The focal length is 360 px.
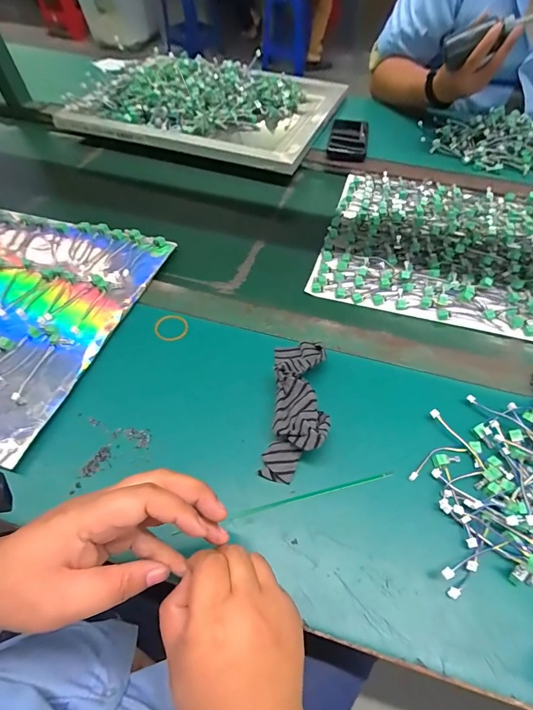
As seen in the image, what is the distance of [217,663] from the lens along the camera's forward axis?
0.562ft

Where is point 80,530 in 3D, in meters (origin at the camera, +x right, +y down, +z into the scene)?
(-0.103, 0.101, 0.195)

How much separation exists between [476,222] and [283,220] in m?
0.327

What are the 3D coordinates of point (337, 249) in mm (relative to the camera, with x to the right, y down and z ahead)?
(118, -157, 599)

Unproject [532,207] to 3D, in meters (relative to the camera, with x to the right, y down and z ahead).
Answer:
(0.467, -0.245, 0.634)

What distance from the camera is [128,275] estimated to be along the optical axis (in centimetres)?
55.5

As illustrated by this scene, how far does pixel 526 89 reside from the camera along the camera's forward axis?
81.9 centimetres

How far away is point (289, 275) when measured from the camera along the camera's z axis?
0.568 meters

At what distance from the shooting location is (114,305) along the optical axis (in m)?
0.518

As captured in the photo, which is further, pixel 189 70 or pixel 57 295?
pixel 189 70

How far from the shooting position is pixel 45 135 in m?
0.958

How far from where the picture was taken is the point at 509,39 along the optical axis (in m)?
0.633

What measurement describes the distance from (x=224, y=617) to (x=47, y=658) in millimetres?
244

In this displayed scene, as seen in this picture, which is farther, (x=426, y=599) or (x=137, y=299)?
(x=137, y=299)

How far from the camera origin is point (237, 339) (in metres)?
0.478

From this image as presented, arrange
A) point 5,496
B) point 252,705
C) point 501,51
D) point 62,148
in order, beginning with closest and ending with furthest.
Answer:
1. point 252,705
2. point 5,496
3. point 501,51
4. point 62,148

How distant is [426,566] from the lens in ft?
0.957

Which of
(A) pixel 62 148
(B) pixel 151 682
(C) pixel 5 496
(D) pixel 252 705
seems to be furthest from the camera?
(A) pixel 62 148

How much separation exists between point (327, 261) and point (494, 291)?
249 mm

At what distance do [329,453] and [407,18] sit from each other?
92.7 centimetres

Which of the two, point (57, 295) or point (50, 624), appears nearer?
point (50, 624)

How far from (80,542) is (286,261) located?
48.3 centimetres

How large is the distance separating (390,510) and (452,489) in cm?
6.6
